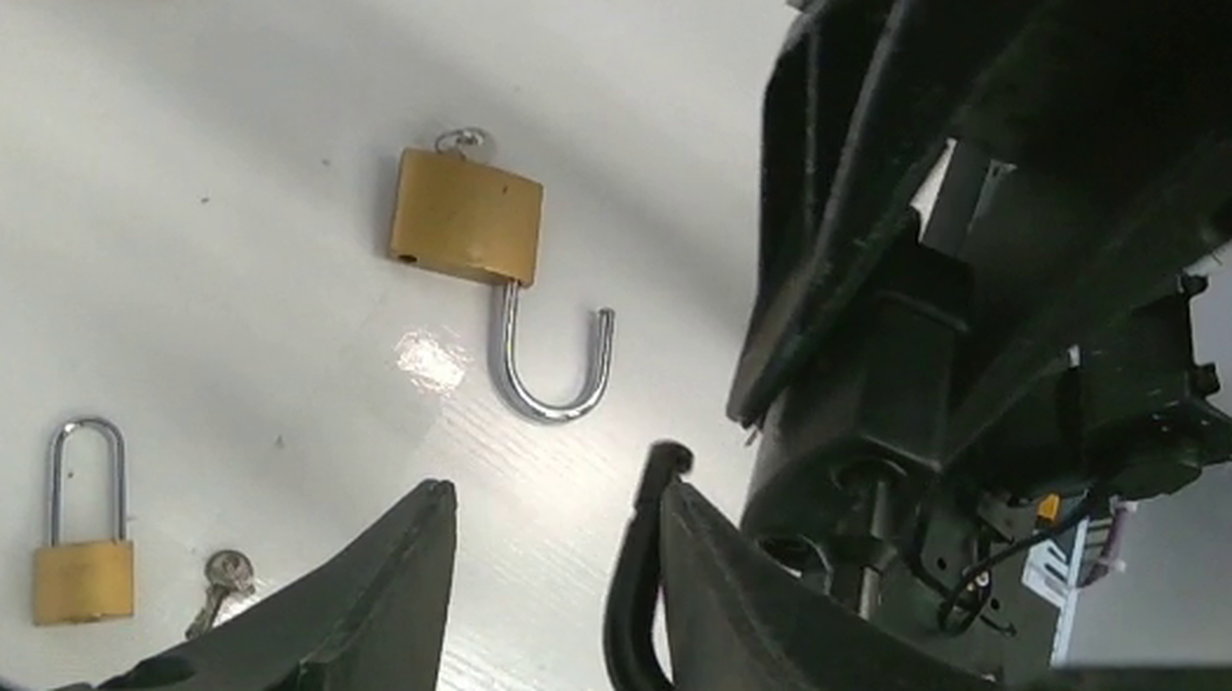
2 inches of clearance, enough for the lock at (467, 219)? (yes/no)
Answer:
No
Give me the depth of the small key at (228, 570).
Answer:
The photo places the small key at (228, 570) at a depth of 13.1 inches.
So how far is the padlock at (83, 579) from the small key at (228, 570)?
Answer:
In the real scene, the padlock at (83, 579) and the small key at (228, 570) are separated by 1.9 inches, point to point.
